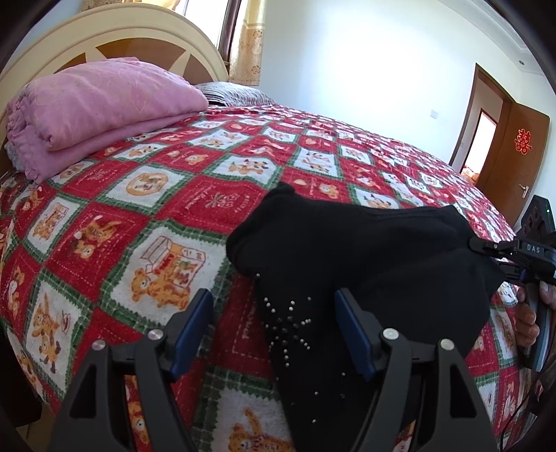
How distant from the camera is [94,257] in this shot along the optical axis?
0.128 meters

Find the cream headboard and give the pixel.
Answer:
(114, 41)

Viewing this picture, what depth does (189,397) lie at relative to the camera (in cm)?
8.2

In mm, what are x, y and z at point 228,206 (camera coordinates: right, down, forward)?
(-41, -29, 197)

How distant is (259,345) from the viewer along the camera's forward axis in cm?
11.1

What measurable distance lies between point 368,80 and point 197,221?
7.410ft

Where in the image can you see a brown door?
(514, 146)

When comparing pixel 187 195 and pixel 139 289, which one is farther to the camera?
pixel 187 195

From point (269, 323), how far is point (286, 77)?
226.2 centimetres

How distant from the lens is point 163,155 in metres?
0.265

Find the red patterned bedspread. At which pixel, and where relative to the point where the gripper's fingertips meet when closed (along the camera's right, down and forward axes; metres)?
(173, 194), offset (-0.100, -0.078, 0.068)

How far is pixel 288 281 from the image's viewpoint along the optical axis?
0.117 meters

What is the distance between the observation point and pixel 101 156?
25.3cm

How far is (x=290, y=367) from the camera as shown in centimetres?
9.2

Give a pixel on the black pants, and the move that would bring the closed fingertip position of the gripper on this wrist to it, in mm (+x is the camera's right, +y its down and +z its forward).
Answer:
(347, 250), offset (49, -26, -1)

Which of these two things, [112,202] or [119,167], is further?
[119,167]

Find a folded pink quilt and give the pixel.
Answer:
(93, 107)

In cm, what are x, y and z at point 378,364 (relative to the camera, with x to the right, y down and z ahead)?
(4.0, 4.7, 6.2)

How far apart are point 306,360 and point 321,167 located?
30.2cm

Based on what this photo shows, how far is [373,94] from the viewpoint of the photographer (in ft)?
5.185

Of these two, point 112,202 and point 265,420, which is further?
point 112,202

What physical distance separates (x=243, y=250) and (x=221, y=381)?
8.0 cm
